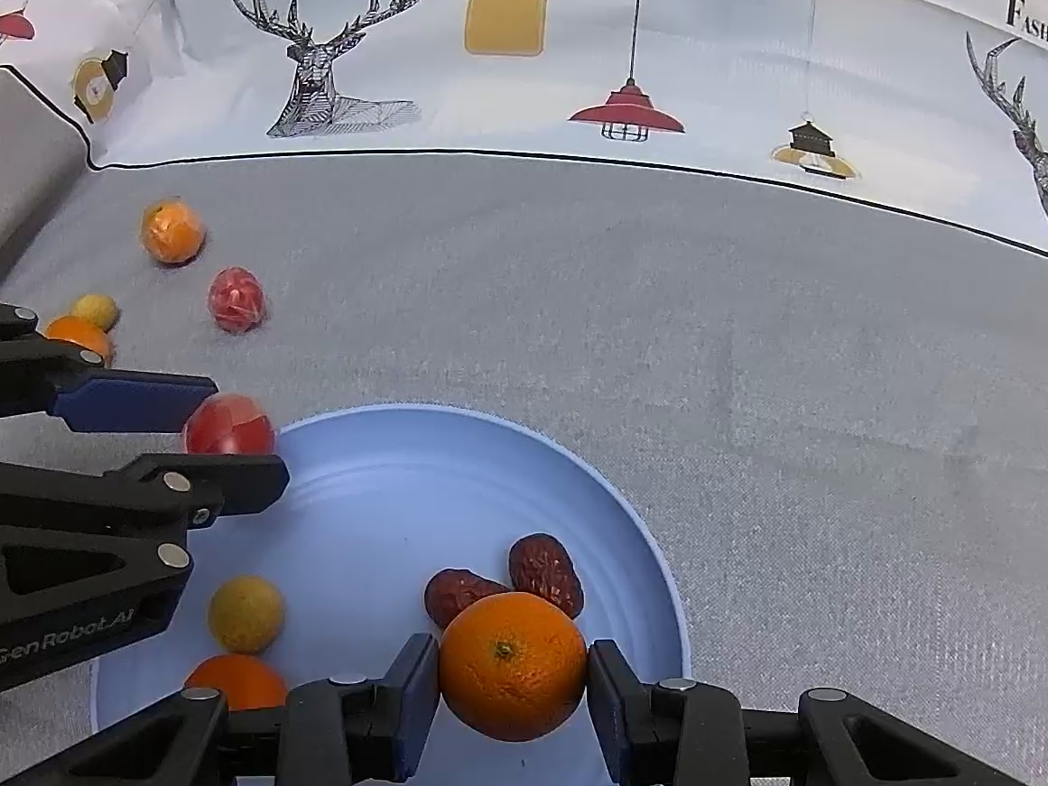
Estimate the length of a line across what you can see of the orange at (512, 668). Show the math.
True span ≈ 3.3 cm
Opposite edges: (512, 592), (512, 741)
Apparent span = 741 − 592 = 149 px
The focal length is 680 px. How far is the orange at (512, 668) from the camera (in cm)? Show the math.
Depth = focal length × true span ÷ apparent span = 680 × 3.3 ÷ 149 = 15.1 cm
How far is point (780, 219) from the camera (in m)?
0.358
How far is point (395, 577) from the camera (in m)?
0.241
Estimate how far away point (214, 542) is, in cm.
24.4
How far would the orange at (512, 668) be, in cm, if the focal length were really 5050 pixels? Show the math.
Depth = focal length × true span ÷ apparent span = 5050 × 3.3 ÷ 149 = 111.8 cm
